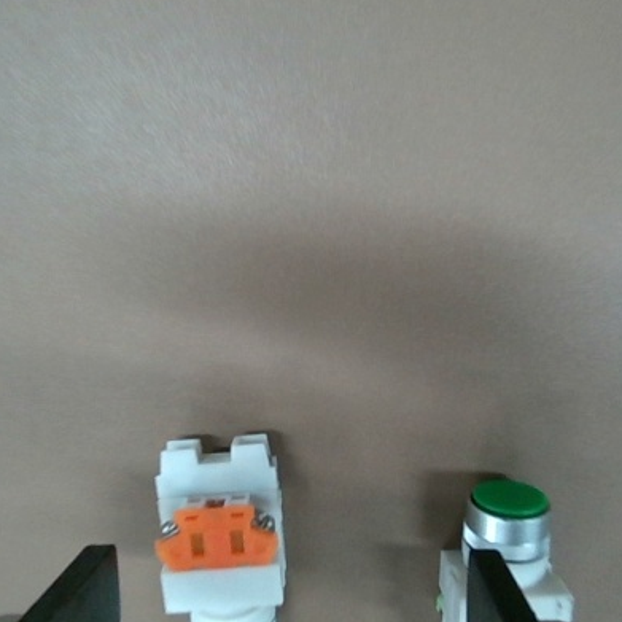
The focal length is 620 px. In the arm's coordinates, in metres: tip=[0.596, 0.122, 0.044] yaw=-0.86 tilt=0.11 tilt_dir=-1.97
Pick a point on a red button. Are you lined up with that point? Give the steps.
Red button: pixel (221, 560)
Where the gripper would land: (293, 500)
Gap right in the image ≈ -0.022 m
Gap up in the image ≈ -0.006 m
Image right, in the arm's axes = (cos(yaw), sin(yaw)) = (cos(-0.86), sin(-0.86)) = (0.652, -0.758)
Image up, in the arm's axes = (-sin(yaw), cos(yaw)) = (0.758, 0.652)
Move = gap right × image right + gap up × image up = -0.022 × (0.652, -0.758) + (-0.006) × (0.758, 0.652) = (-0.019, 0.013) m
New position = tip + move = (0.596, 0.122) + (-0.019, 0.013) = (0.577, 0.135) m
Distance to move = √((-0.019)² + 0.013²) = 0.023 m
Lined up (within 0.02 m)? 0.023 ≥ 0.02, so no
